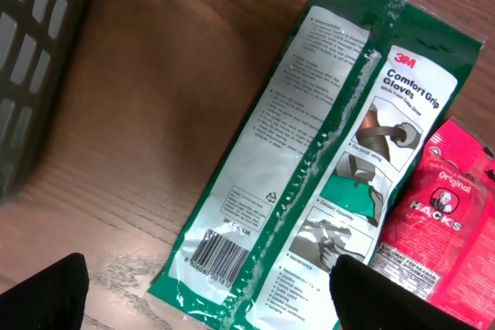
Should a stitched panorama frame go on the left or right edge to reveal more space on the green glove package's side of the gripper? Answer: Right
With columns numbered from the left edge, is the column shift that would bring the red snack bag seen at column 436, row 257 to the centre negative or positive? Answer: Negative
